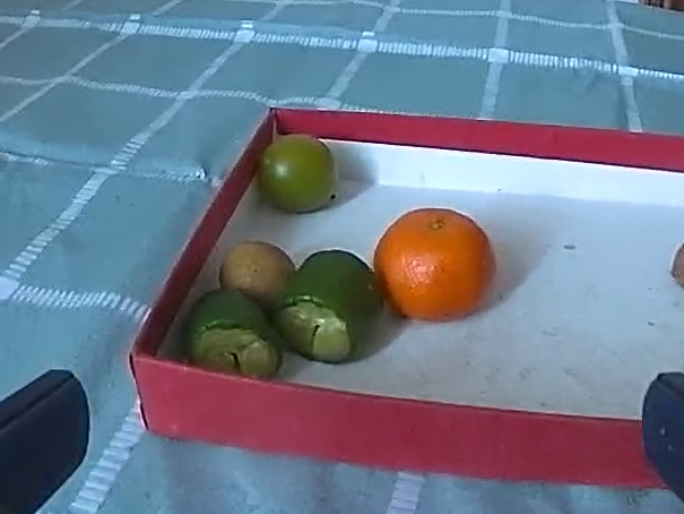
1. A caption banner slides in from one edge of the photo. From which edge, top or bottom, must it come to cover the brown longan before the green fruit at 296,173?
bottom
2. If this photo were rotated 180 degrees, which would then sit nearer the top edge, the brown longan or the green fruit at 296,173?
the brown longan
